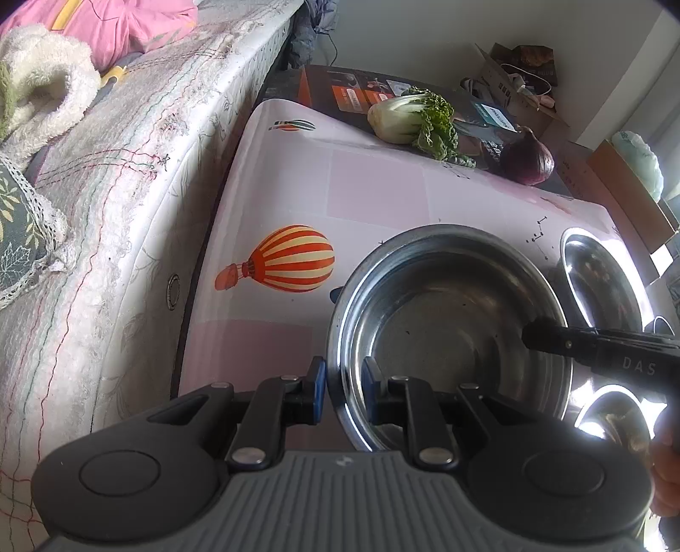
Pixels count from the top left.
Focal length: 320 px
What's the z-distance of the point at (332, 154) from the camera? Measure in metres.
approx. 0.318 m
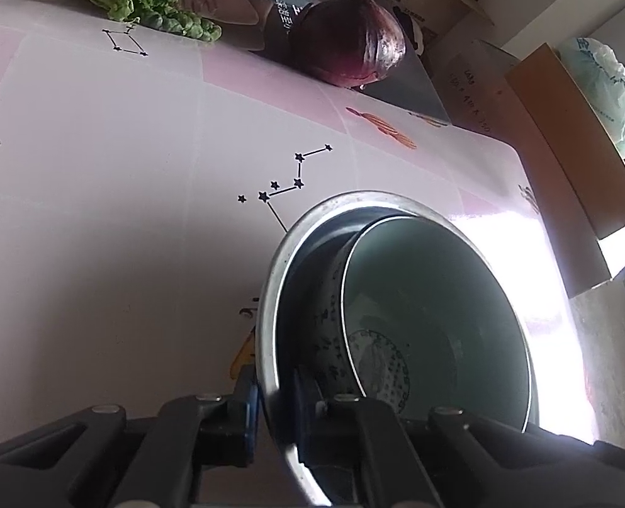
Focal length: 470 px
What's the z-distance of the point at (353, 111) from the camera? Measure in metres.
approx. 0.340 m
